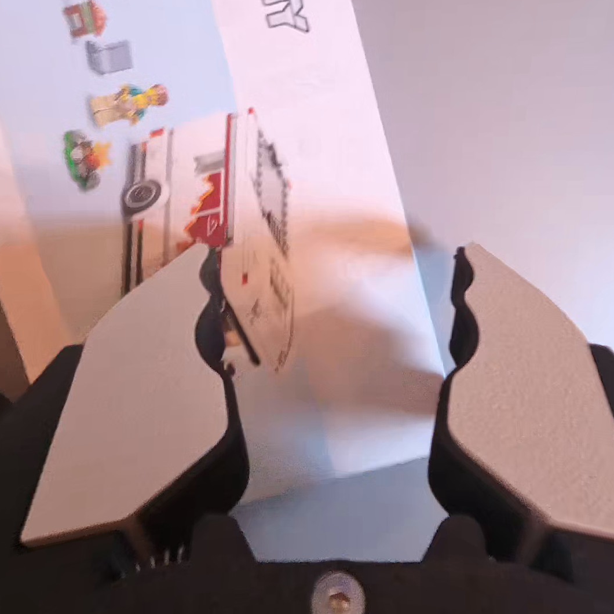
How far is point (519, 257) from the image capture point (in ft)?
0.490

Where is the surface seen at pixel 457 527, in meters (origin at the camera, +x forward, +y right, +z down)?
(0.060, 0.019, 0.028)

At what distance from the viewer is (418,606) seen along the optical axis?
2.00 inches

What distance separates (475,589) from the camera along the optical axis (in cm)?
5.2

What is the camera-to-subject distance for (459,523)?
61 millimetres

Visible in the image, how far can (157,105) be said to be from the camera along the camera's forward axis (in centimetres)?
14.8

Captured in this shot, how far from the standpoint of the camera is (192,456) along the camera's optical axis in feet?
0.235

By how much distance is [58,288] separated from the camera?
160 mm

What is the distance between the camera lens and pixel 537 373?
8.2 cm

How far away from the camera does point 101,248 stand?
6.19 inches
